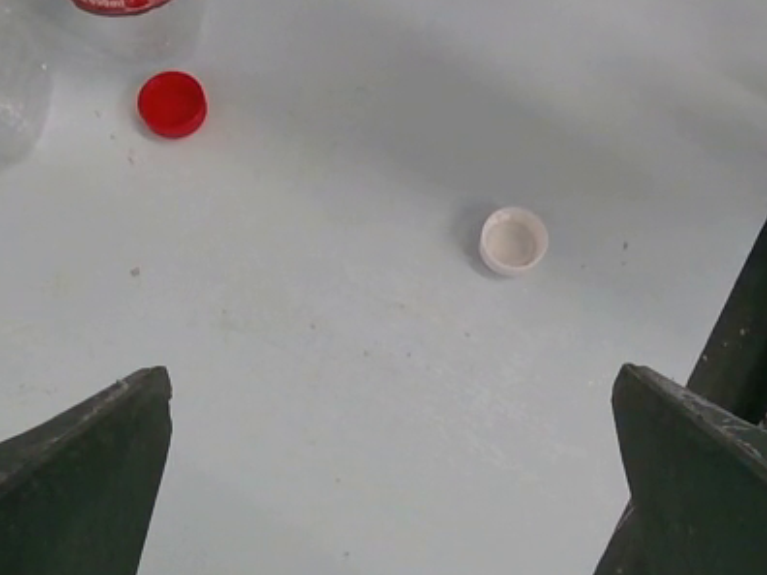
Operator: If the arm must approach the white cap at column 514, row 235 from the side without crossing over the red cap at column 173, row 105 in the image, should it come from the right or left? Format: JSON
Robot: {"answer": "right"}
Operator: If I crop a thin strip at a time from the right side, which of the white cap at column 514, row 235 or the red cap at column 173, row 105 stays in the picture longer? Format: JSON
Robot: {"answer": "the red cap"}
